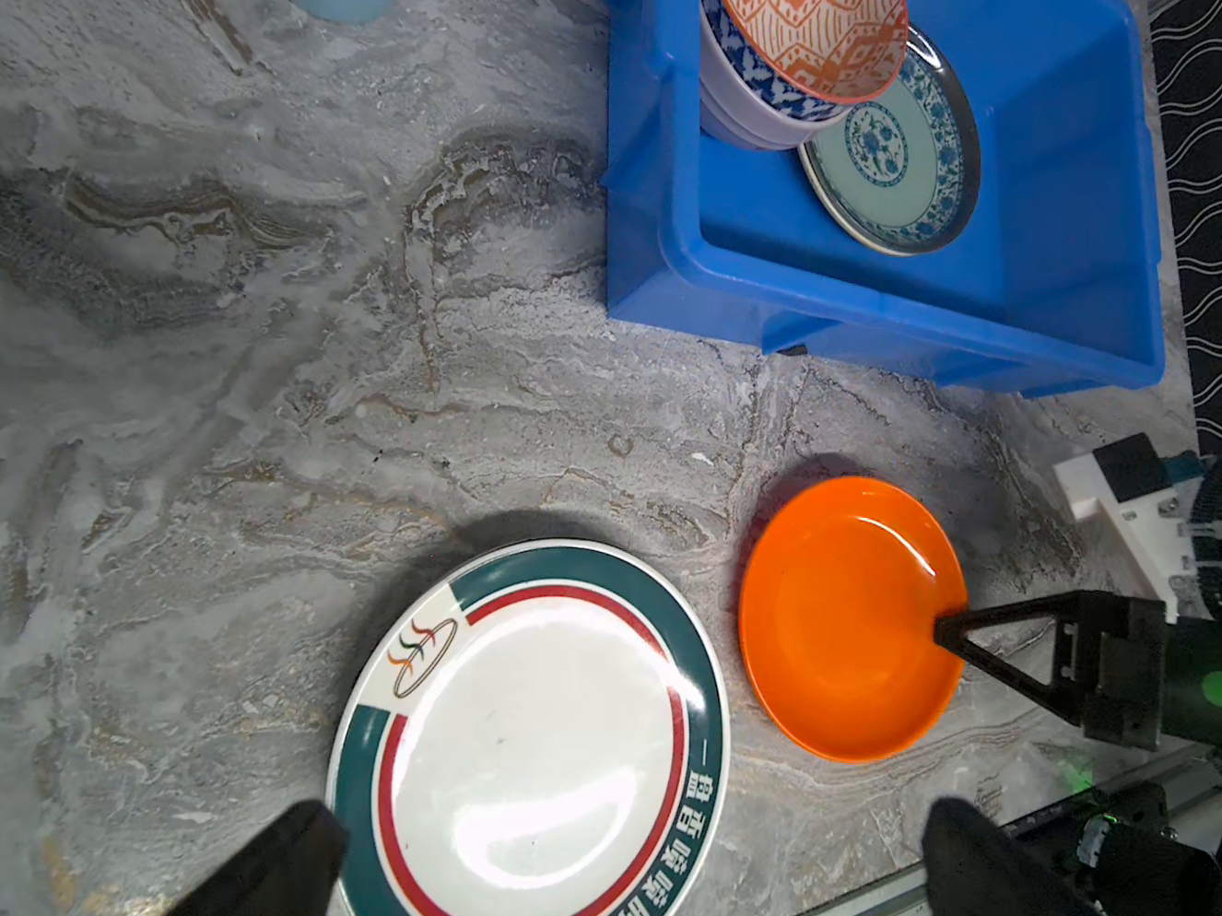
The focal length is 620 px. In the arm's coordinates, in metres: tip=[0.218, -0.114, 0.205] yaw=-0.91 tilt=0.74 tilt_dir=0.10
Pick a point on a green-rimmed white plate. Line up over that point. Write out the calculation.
Green-rimmed white plate: at (529, 763)
Where the gripper would land: (431, 672)
Offset right in the picture ≈ 0.044 m
Offset up in the picture ≈ -0.041 m
Picture right, in the arm's axes = (cos(yaw), sin(yaw)) = (cos(-0.91), sin(-0.91)) = (0.614, -0.790)
Picture up, in the arm's axes = (-sin(yaw), cos(yaw)) = (0.790, 0.614)
Move = offset right * picture right + offset up * picture up = 0.044 * (0.614, -0.790) + (-0.041) * (0.790, 0.614) = (-0.005, -0.060) m
Goal = tip + move = (0.218, -0.114) + (-0.005, -0.060) = (0.213, -0.174) m
Length of the move = sqrt((-0.005)^2 + (-0.060)^2) = 0.060 m
Lined up before moving (within 0.02 m)? 0.060 >= 0.02, so no
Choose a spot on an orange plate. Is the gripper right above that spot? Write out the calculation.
Orange plate: at (854, 575)
Where the gripper would land: (431, 672)
Offset right in the picture ≈ 0.249 m
Offset up in the picture ≈ 0.037 m
Picture right, in the arm's axes = (cos(yaw), sin(yaw)) = (cos(-0.91), sin(-0.91)) = (0.614, -0.790)
Picture up, in the arm's axes = (-sin(yaw), cos(yaw)) = (0.790, 0.614)
Move = offset right * picture right + offset up * picture up = 0.249 * (0.614, -0.790) + 0.037 * (0.790, 0.614) = (0.182, -0.174) m
Goal = tip + move = (0.218, -0.114) + (0.182, -0.174) = (0.400, -0.288) m
Length of the move = sqrt(0.182^2 + (-0.174)^2) = 0.252 m
Lined up (within 0.02 m)? 0.252 >= 0.02, so no
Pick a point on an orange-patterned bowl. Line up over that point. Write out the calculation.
Orange-patterned bowl: at (817, 15)
Where the gripper would land: (431, 672)
Offset right in the picture ≈ 0.180 m
Offset up in the picture ≈ 0.318 m
Picture right, in the arm's axes = (cos(yaw), sin(yaw)) = (cos(-0.91), sin(-0.91)) = (0.614, -0.790)
Picture up, in the arm's axes = (-sin(yaw), cos(yaw)) = (0.790, 0.614)
Move = offset right * picture right + offset up * picture up = 0.180 * (0.614, -0.790) + 0.318 * (0.790, 0.614) = (0.362, 0.053) m
Goal = tip + move = (0.218, -0.114) + (0.362, 0.053) = (0.580, -0.061) m
Length of the move = sqrt(0.362^2 + 0.053^2) = 0.366 m
Lined up before moving (within 0.02 m)? 0.366 >= 0.02, so no
